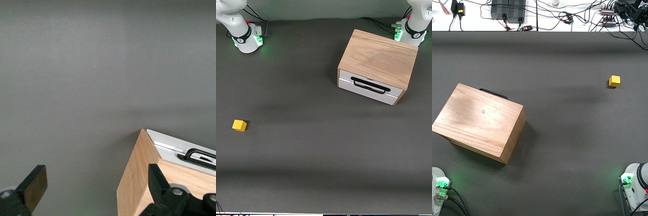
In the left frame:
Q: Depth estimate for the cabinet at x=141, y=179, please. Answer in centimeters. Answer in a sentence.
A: Seen from the camera, the cabinet at x=141, y=179 lies at a depth of 43.5 centimeters.
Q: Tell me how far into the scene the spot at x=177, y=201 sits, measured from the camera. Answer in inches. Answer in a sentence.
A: The camera is separated from the spot at x=177, y=201 by 3.8 inches.
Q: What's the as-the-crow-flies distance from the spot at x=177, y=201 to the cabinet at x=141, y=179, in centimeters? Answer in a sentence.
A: The direct distance between the spot at x=177, y=201 and the cabinet at x=141, y=179 works out to 36.6 centimeters.
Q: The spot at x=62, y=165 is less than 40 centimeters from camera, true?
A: No.
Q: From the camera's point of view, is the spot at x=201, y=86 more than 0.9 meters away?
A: No.
